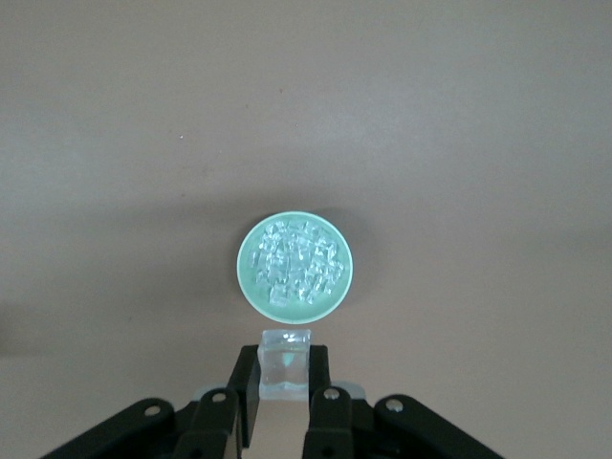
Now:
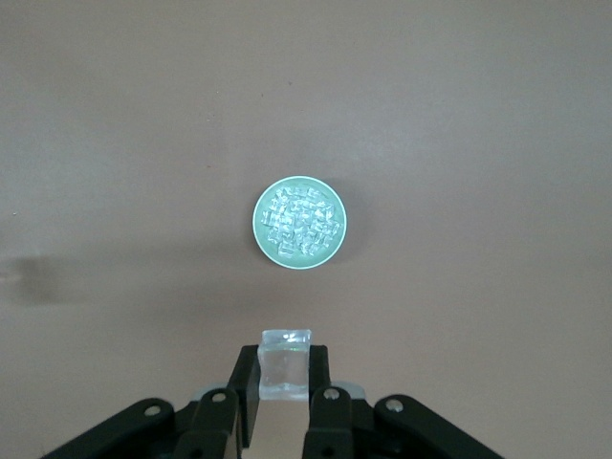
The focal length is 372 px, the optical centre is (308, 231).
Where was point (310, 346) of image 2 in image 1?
on the gripper
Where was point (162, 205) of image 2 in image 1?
[128, 241]
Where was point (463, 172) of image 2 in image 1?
[494, 198]
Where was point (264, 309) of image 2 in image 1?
hidden
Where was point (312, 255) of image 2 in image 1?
[311, 303]
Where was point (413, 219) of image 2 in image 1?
[433, 255]
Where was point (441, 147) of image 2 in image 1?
[468, 168]
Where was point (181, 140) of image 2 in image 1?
[147, 163]
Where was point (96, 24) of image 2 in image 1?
[31, 17]
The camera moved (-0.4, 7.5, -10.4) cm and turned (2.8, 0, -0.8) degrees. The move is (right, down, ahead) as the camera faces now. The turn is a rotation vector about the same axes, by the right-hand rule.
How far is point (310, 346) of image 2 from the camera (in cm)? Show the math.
Same point in image 1: it moves with the camera, so can't triangulate
Estimated depth ≈ 15.1 cm
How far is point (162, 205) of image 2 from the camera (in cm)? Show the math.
Same point in image 1: (128, 241)
Lens distortion: small
With the camera's turn undone = (128, 241) rotated by (-2.8, 0, 0.8) degrees = (127, 257)
Disparity in y = 257 − 205 = 52 px
Pixels from centre = 257 − 231 = 26 px
Depth = (focal length × move down − pixels from centre × move ahead) / disparity = (372 × 7.5 − 26 × (-10.4)) / 52 = (2790 − (-270.4)) / 52 = 3060.4 / 52 = 58.9 cm
